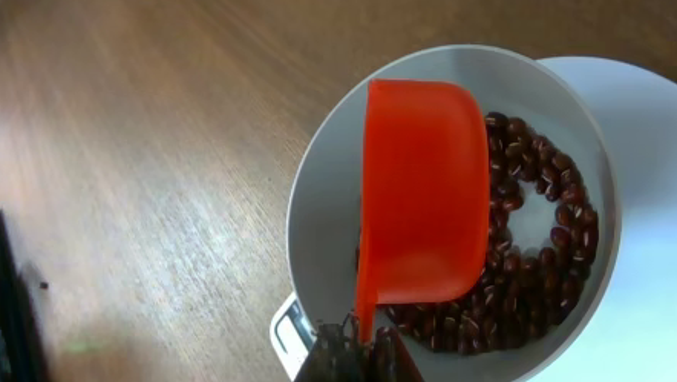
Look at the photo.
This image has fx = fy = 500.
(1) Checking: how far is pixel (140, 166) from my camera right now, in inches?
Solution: approx. 16.8 inches
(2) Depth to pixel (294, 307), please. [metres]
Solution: approx. 0.273 metres
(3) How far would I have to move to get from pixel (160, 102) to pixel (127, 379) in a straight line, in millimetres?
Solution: approx. 222 millimetres
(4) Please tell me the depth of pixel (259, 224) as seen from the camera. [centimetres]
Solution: approx. 32.9 centimetres
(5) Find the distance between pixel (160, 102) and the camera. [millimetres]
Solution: approx. 435 millimetres
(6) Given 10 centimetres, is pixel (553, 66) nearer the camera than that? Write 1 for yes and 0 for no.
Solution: 0
